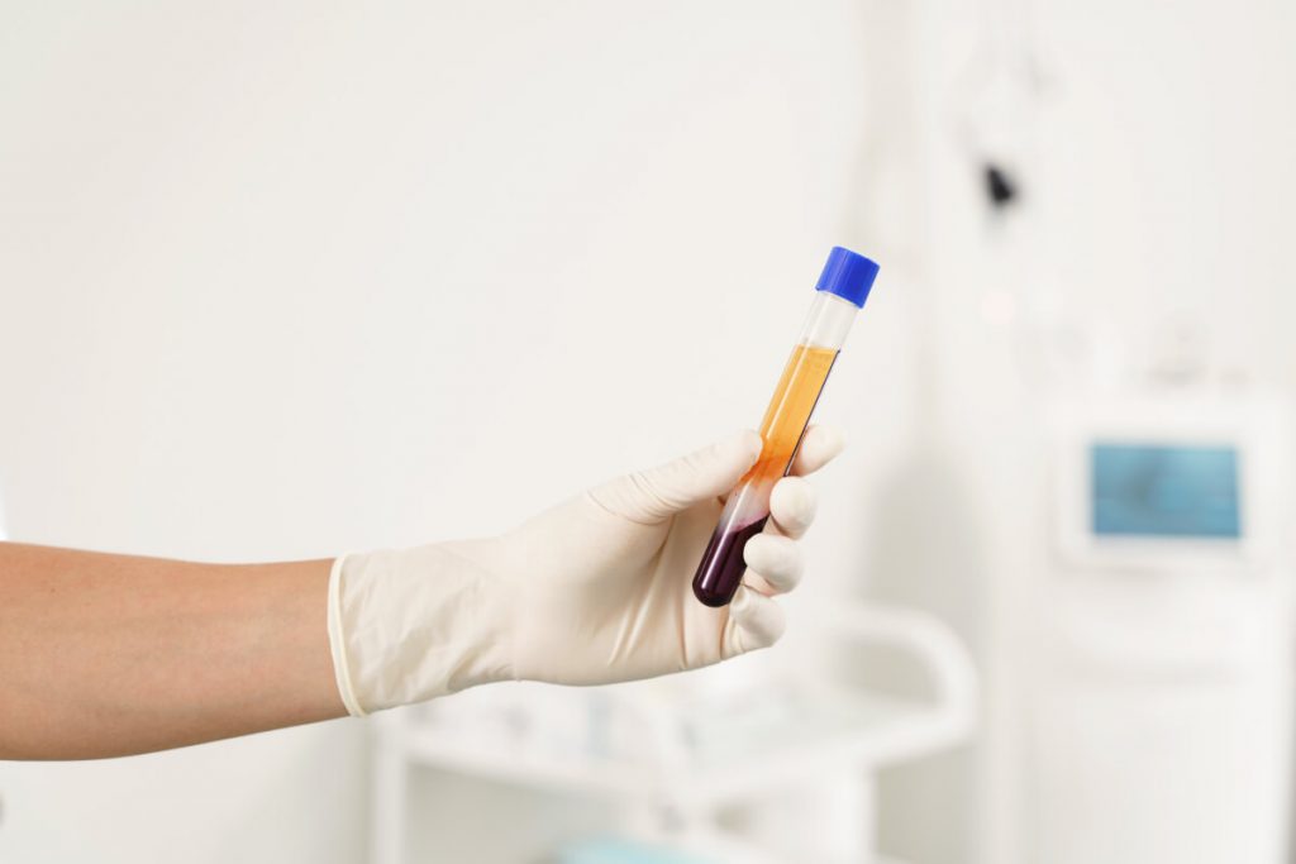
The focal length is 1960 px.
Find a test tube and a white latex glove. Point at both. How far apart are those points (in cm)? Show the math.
Test tube: at (785, 420), depth ~ 63.6 cm
White latex glove: at (573, 586), depth ~ 65.9 cm
Gap across the image ~ 8.9 cm
Depth gap = 65.9 - 63.6 = 2.3 cm
Distance = sqrt(gap across the image**2 + depth gap**2) = sqrt(8.9**2 + 2.3**2) = 9.2 cm
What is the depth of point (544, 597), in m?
0.662
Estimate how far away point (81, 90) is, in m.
0.780
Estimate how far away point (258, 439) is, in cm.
85.1
